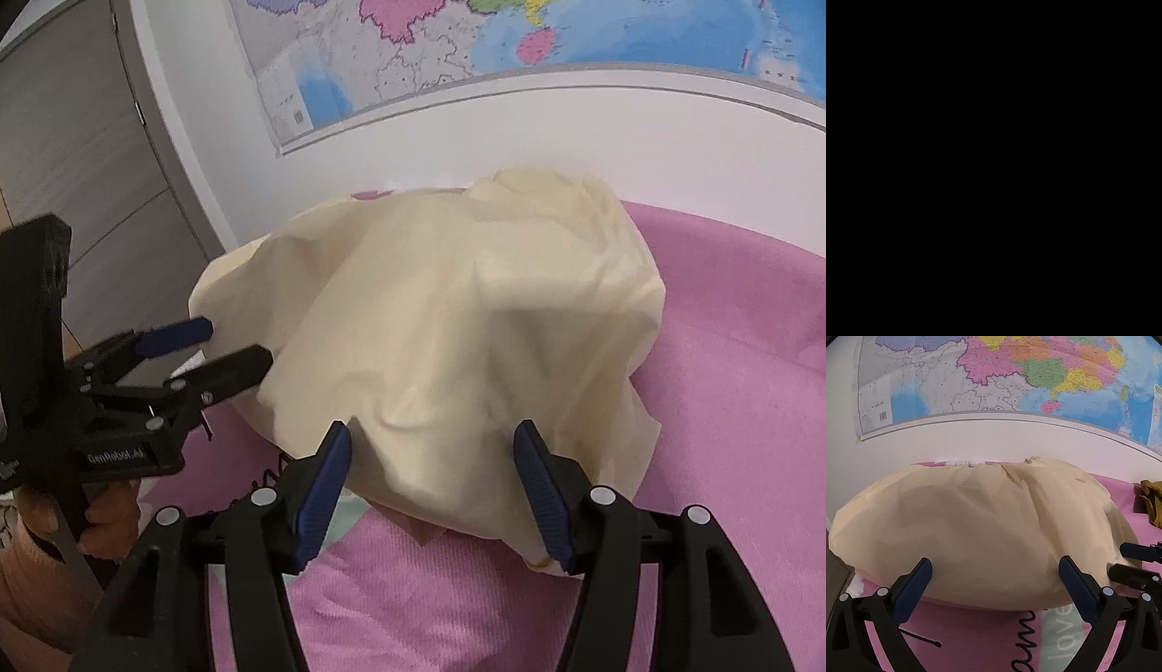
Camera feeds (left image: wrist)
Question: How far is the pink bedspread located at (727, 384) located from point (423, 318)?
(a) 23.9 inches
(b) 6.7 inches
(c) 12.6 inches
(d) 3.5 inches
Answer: b

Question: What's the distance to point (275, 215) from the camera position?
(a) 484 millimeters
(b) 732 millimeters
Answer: b

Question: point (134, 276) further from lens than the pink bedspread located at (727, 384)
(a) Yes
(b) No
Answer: a

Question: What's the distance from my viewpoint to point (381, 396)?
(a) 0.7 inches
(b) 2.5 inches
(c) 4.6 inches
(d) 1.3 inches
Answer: c

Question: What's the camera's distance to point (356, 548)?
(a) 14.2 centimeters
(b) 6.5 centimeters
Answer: a

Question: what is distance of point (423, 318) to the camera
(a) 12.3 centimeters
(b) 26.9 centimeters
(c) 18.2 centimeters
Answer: a

